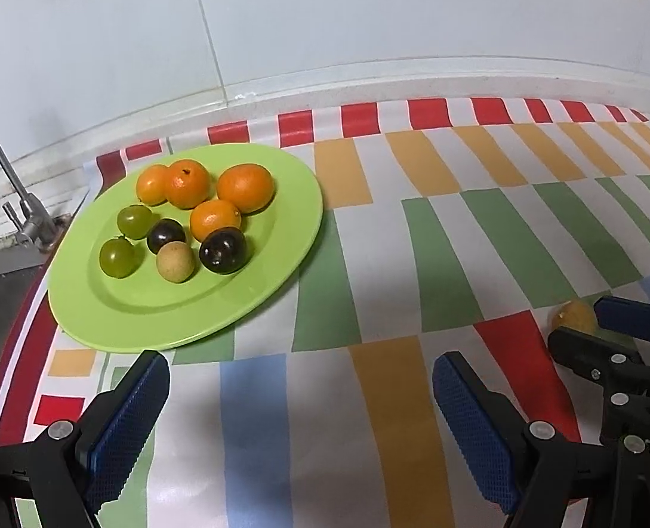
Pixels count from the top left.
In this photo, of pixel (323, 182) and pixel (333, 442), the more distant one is pixel (323, 182).
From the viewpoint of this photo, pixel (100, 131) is 33.2 centimeters away.
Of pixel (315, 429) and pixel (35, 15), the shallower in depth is pixel (315, 429).
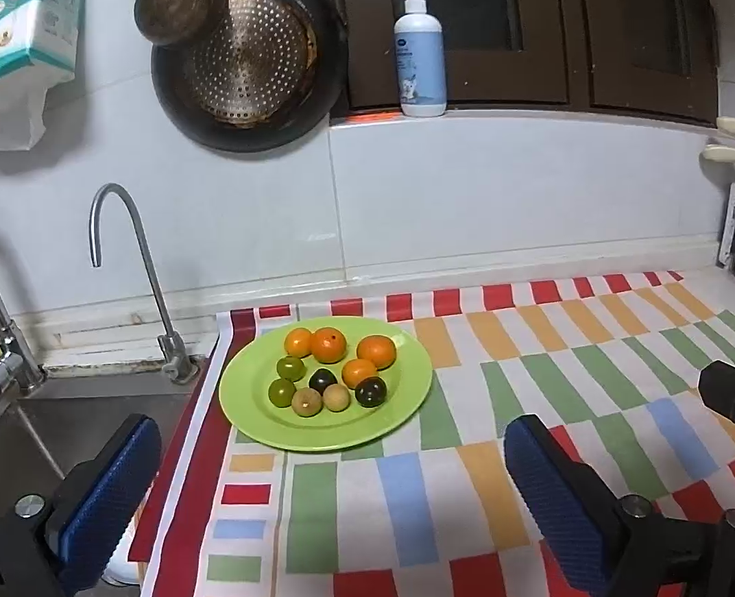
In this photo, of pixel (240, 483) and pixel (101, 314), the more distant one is pixel (101, 314).
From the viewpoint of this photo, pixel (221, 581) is 23.4 centimeters away.
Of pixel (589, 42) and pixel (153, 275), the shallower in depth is pixel (153, 275).
